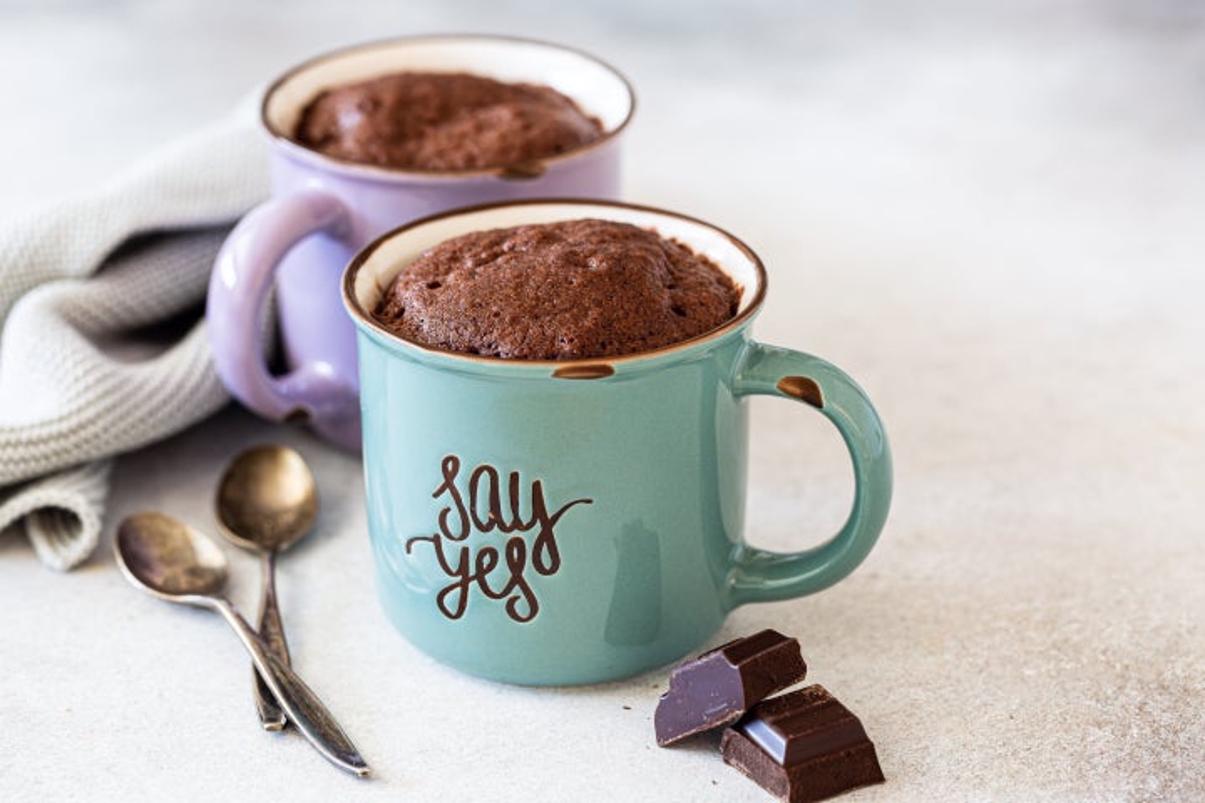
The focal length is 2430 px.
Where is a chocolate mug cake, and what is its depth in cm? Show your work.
Location: (558, 293)
Endpoints: (384, 296), (738, 290)
Apparent span = √((738 − 384)² + (296 − 290)²) = 354 px
Actual span ≈ 7.4 cm
Depth = focal length × actual span ÷ apparent span = 2430 × 7.4 ÷ 354 = 50.8 cm
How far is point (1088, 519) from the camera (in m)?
0.583
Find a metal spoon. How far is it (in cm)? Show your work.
Location: (268, 529)
Endpoints: (265, 445), (271, 730)
Apparent span = √((271 − 265)² + (730 − 445)²) = 285 px
Actual span ≈ 6.8 cm
Depth = focal length × actual span ÷ apparent span = 2430 × 6.8 ÷ 285 = 58.0 cm
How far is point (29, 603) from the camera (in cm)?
55.3
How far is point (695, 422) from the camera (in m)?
0.504
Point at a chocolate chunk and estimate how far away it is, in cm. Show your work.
Location: (727, 685)
Endpoints: (653, 725), (797, 644)
Apparent span = √((797 − 653)² + (725 − 644)²) = 165 px
Actual span ≈ 3.3 cm
Depth = focal length × actual span ÷ apparent span = 2430 × 3.3 ÷ 165 = 48.6 cm
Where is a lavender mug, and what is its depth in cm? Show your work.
Location: (370, 209)
Endpoints: (216, 363), (558, 46)
Apparent span = √((558 − 216)² + (363 − 46)²) = 466 px
Actual span ≈ 11.3 cm
Depth = focal length × actual span ÷ apparent span = 2430 × 11.3 ÷ 466 = 58.9 cm
